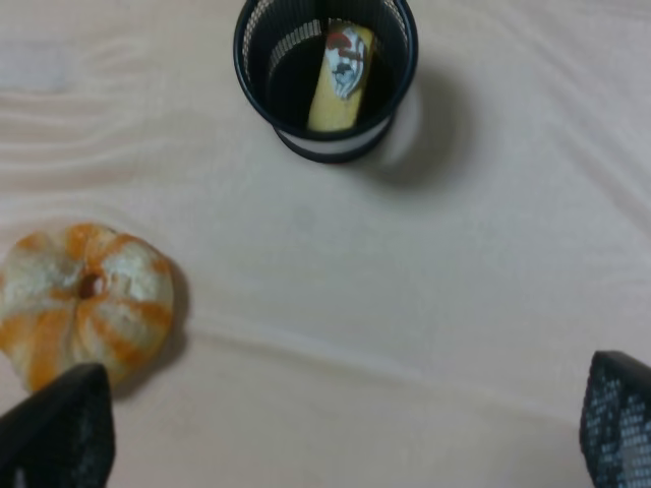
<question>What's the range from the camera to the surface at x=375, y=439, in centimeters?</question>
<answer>39.4</answer>
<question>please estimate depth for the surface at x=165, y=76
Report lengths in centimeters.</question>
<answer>40.1</answer>
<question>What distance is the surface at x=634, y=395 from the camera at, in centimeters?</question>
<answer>9.6</answer>
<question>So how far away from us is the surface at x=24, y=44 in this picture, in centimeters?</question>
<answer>40.2</answer>
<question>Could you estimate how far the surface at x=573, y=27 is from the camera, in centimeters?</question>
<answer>39.5</answer>
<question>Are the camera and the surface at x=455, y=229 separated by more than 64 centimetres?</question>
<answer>No</answer>
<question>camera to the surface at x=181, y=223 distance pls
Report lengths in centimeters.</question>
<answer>40.0</answer>
